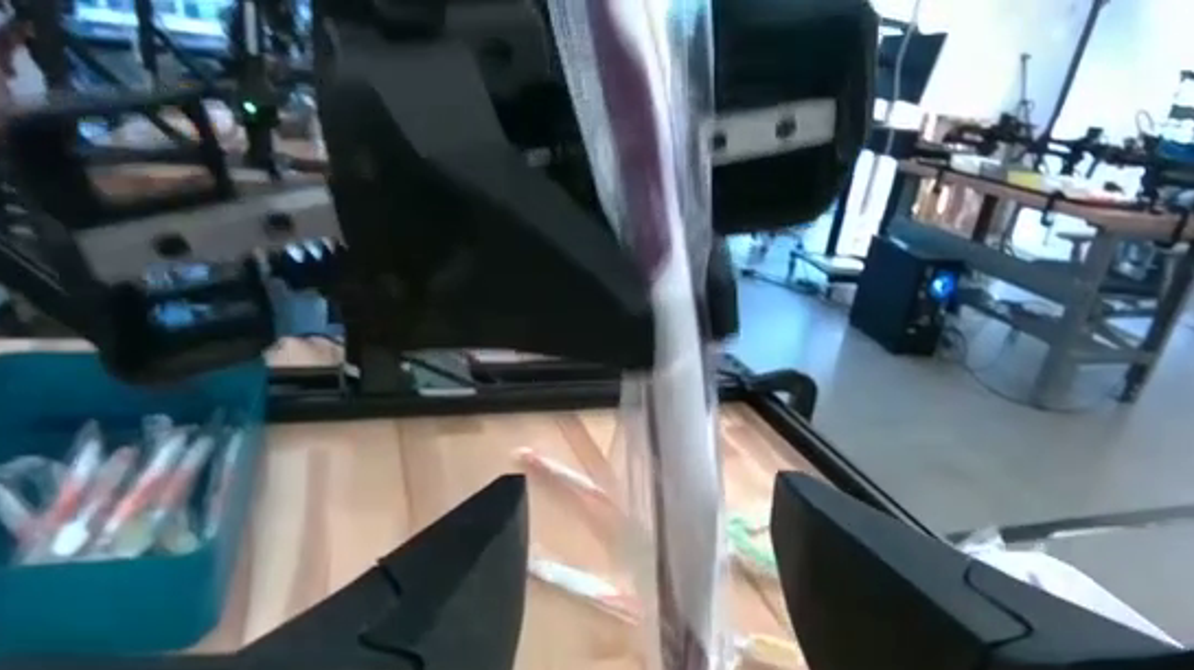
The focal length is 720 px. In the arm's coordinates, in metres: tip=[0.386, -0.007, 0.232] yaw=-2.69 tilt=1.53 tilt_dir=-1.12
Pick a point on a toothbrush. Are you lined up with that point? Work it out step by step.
Toothbrush: at (658, 395)
Where the gripper would land if it went straight down: (667, 509)
Offset right in the image ≈ -0.004 m
Offset up in the image ≈ -0.006 m, after correcting for the viewing angle (in raw pixels, the point is above the landing spot)
Image right, in the arm's axes = (cos(yaw), sin(yaw)) = (cos(-2.69), sin(-2.69)) = (-0.900, -0.436)
Image up, in the arm's axes = (-sin(yaw), cos(yaw)) = (0.436, -0.900)
Move = offset right * image right + offset up * image up = -0.004 * (-0.900, -0.436) + (-0.006) * (0.436, -0.900) = (0.001, 0.007) m
New position = tip + move = (0.386, -0.007) + (0.001, 0.007) = (0.387, 0.000) m
Length of the move = sqrt(0.001^2 + 0.007^2) = 0.007 m
Lined up (within 0.02 m)? 0.007 < 0.02, so yes
